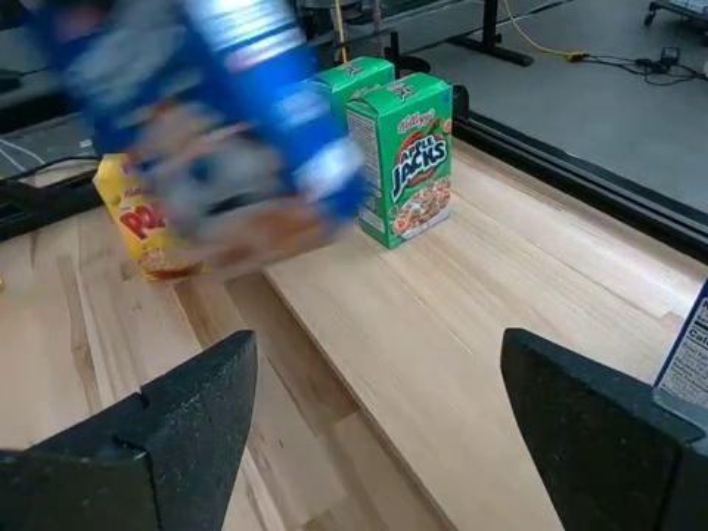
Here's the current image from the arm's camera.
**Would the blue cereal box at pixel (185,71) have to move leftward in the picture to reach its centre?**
no

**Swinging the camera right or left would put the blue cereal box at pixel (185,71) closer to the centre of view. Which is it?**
left

